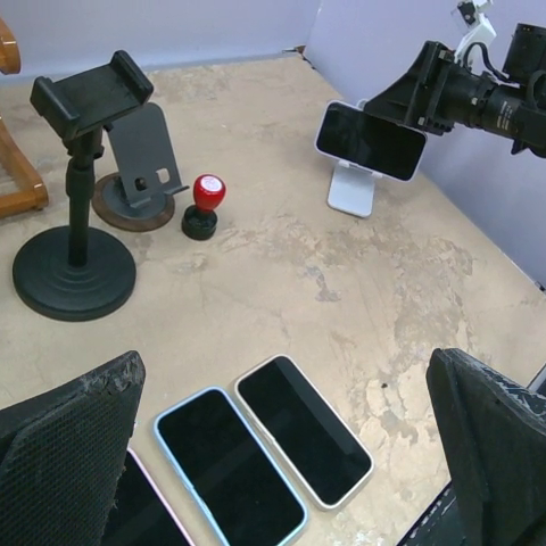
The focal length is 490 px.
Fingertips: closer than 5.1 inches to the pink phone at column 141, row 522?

no

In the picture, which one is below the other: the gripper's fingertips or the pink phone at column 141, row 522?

the pink phone at column 141, row 522

